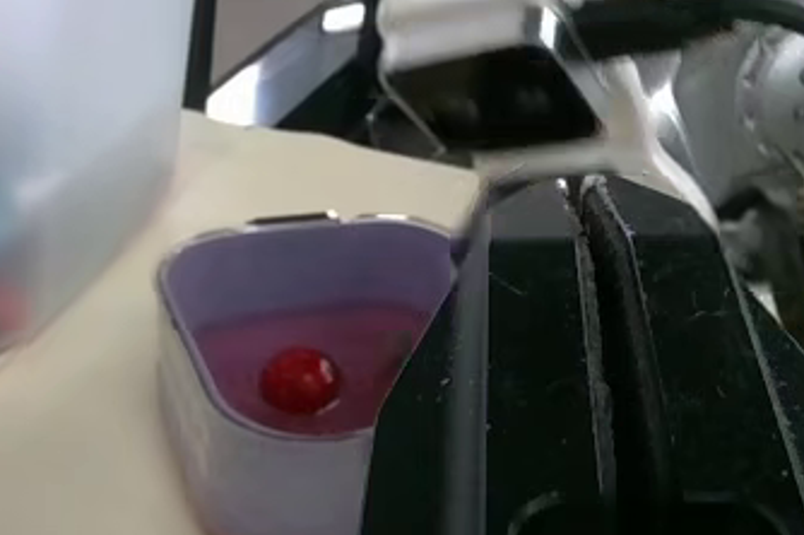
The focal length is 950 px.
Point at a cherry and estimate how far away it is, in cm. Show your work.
Position in the image: (299, 384)
Endpoints: (261, 381), (340, 381)
Apparent size = 340 - 261 = 79 px
Actual size: about 3.3 cm
Depth = focal length * actual size / apparent size = 950 * 3.3 / 79 = 39.7 cm
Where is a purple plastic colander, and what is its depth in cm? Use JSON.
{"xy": [352, 292], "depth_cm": 46.6}
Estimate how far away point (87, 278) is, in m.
0.494
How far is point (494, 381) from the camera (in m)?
0.062
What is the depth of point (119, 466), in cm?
38.8
